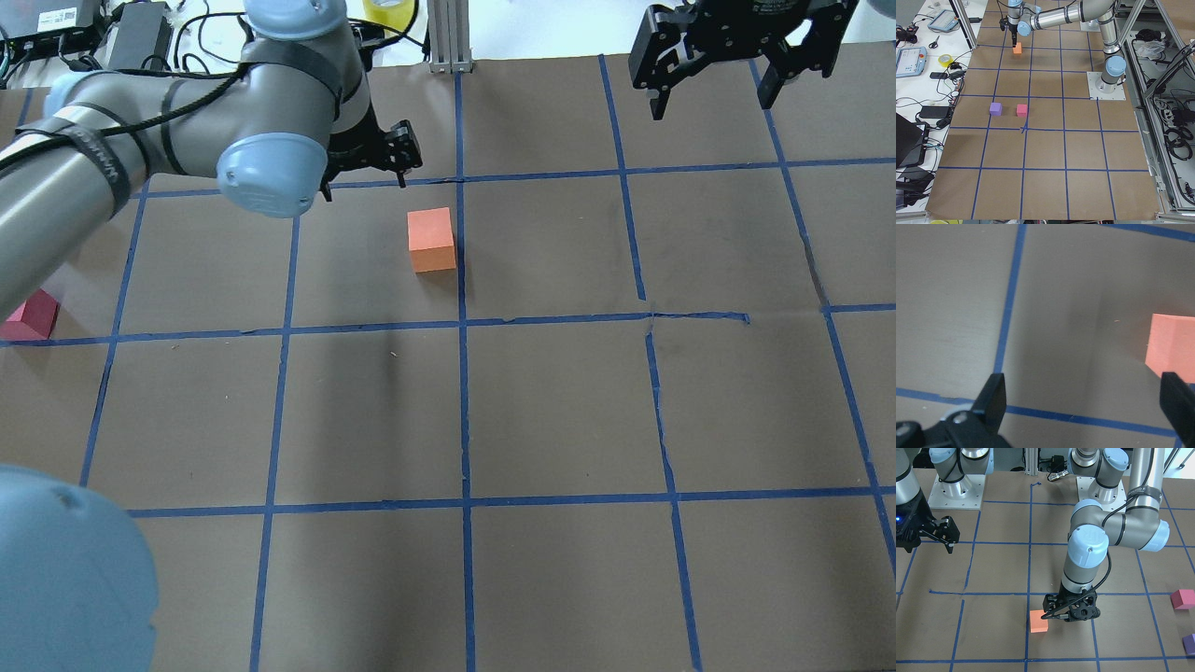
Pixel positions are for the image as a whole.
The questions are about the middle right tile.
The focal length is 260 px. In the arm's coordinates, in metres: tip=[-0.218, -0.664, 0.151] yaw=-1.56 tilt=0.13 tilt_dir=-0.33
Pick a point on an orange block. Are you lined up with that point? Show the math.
Orange block: pixel (1188, 348)
Where the gripper would land: (1070, 339)
Offset right in the image ≈ 0.113 m
Offset up in the image ≈ -0.002 m
Image right, in the arm's axes = (cos(yaw), sin(yaw)) = (cos(-1.56), sin(-1.56)) = (0.011, -1.000)
Image up, in the arm's axes = (-sin(yaw), cos(yaw)) = (1.000, 0.011)
Move = offset right × image right + offset up × image up = 0.113 × (0.011, -1.000) + (-0.002) × (1.000, 0.011) = (-0.001, -0.113) m
Goal = tip + move = (-0.218, -0.664) + (-0.001, -0.113) = (-0.219, -0.777) m
Length of the move = √((-0.001)² + (-0.113)²) = 0.113 m
Lined up (within 0.02 m)? 0.113 ≥ 0.02, so no
